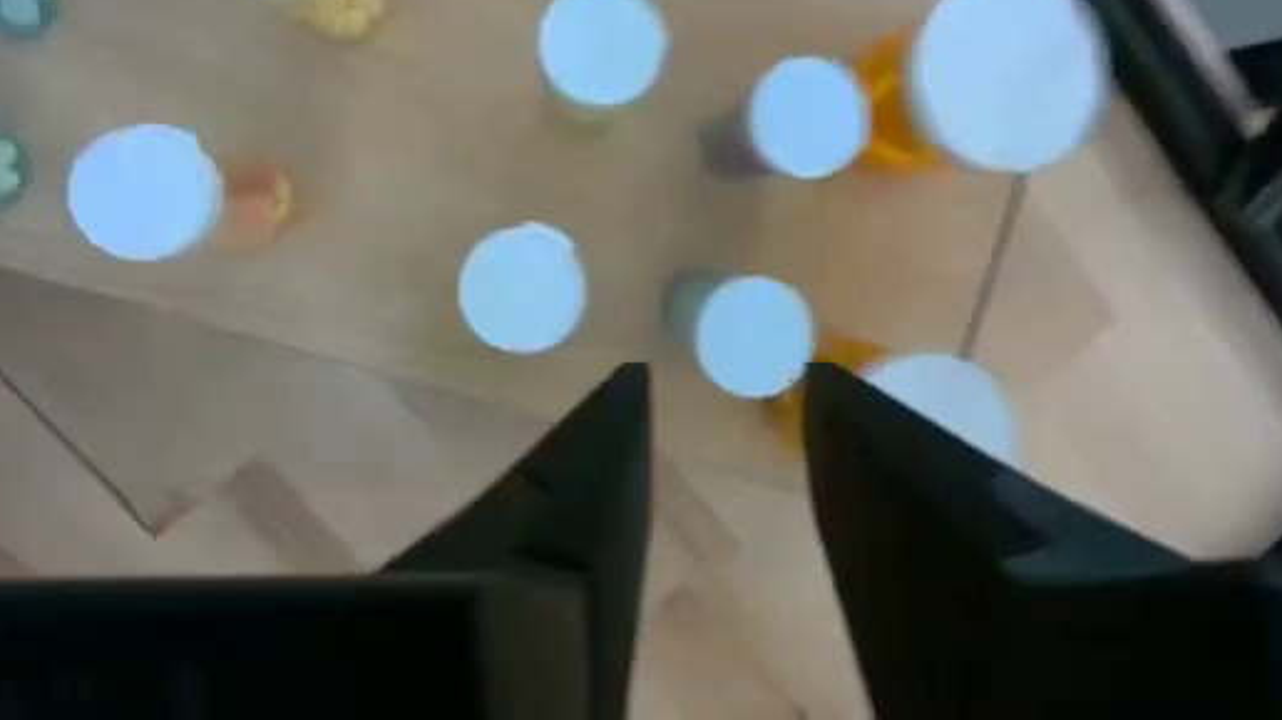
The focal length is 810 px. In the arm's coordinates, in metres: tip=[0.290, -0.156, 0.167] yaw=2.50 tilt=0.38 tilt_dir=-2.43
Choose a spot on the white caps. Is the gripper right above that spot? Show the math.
White caps: pixel (749, 333)
Spot straight below the gripper: (690, 356)
Gap right in the picture ≈ 0.012 m
Gap up in the picture ≈ 0.005 m
Picture right, in the arm's axes = (cos(yaw), sin(yaw)) = (cos(2.50), sin(2.50)) = (-0.801, 0.598)
Picture up, in the arm's axes = (-sin(yaw), cos(yaw)) = (-0.598, -0.801)
Move = gap right * picture right + gap up * picture up = 0.012 * (-0.801, 0.598) + 0.005 * (-0.598, -0.801) = (-0.013, 0.003) m
Goal = tip + move = (0.290, -0.156) + (-0.013, 0.003) = (0.277, -0.153) m
Distance to move = sqrt((-0.013)^2 + 0.003^2) = 0.013 m
Lined up (within 0.02 m)? 0.013 < 0.02, so yes
